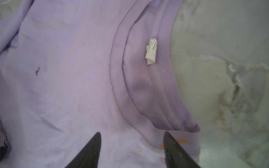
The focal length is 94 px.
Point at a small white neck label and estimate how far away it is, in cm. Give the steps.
Location: (151, 52)
Edge pixels: (149, 64), (152, 37)
Size in the image = sqrt((152 - 149)^2 + (64 - 37)^2) = 27 px
True size ≈ 3.4 cm
Distance from the camera = focal length * true size / size in the image = 94 * 3.4 / 27 = 11.8 cm
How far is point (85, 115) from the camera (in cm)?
14.5
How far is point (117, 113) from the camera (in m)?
0.132
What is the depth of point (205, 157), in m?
0.104
